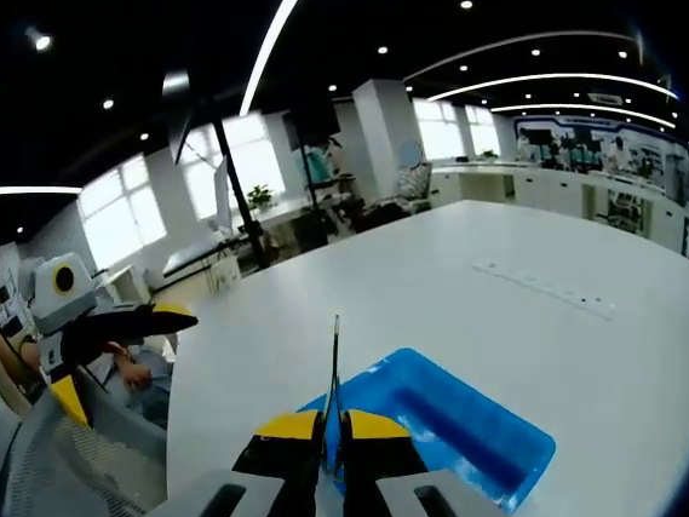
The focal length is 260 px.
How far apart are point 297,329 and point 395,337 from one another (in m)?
0.158

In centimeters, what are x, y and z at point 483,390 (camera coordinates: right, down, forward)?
(14.4, 12.8, 20.4)

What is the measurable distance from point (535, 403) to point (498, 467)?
3.24 inches

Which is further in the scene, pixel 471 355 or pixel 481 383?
pixel 471 355

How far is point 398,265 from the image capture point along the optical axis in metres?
0.537

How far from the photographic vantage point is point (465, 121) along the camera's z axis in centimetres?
498.6

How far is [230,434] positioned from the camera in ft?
0.685

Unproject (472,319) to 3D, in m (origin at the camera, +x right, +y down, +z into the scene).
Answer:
(0.180, 0.080, 0.316)

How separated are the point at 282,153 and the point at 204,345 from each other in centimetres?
424.0

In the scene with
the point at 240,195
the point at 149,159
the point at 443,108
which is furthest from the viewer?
the point at 443,108

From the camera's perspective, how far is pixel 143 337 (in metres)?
0.184

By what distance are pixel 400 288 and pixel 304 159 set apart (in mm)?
1662

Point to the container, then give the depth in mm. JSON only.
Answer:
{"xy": [472, 431], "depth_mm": 154}

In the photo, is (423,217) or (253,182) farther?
(253,182)

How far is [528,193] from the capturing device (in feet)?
6.462

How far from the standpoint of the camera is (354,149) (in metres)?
4.364

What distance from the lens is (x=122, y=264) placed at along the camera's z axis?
3.084 m

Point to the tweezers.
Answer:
(334, 365)

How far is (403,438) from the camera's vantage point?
7.0cm
